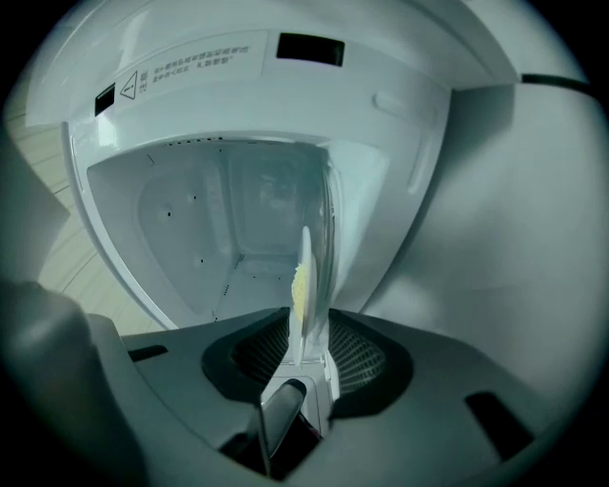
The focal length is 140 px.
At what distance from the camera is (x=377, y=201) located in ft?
0.209

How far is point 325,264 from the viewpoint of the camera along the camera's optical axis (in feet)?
0.373

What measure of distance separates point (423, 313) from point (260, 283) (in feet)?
1.078

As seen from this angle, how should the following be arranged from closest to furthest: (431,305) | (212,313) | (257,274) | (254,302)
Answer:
(431,305)
(212,313)
(254,302)
(257,274)

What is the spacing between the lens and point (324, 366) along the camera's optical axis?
19.5 cm

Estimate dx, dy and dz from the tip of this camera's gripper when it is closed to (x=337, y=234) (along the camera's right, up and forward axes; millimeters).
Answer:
(31, 58, -3)

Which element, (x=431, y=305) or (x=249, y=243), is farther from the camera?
(x=249, y=243)

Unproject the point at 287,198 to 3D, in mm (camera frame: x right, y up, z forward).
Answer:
(-37, 94, 303)

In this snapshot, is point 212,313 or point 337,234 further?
point 212,313

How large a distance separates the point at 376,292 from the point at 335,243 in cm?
6.7

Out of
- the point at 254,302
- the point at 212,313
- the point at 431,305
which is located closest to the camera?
the point at 431,305

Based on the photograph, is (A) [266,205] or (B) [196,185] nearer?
(B) [196,185]

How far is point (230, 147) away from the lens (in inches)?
8.92

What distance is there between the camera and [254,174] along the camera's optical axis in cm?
26.9

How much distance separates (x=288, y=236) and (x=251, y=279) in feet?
0.470

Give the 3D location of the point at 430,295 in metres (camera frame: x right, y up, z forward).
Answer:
(0.079, -0.034, 0.070)

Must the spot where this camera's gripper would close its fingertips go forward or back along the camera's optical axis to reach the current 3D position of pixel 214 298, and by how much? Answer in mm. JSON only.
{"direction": "forward", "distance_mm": 136}

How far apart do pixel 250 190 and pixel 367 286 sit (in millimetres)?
288

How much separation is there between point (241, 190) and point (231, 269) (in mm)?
191

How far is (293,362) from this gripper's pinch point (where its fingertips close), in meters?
0.172

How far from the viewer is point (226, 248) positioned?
319mm

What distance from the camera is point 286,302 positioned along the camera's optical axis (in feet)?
0.960

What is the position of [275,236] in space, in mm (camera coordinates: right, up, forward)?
(-76, 13, 360)

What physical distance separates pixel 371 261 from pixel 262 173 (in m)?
0.271

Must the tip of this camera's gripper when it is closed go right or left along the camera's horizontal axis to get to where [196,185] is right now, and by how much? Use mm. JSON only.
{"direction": "left", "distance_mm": 170}

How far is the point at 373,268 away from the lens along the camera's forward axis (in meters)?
0.087

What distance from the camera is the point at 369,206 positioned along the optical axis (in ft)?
0.225
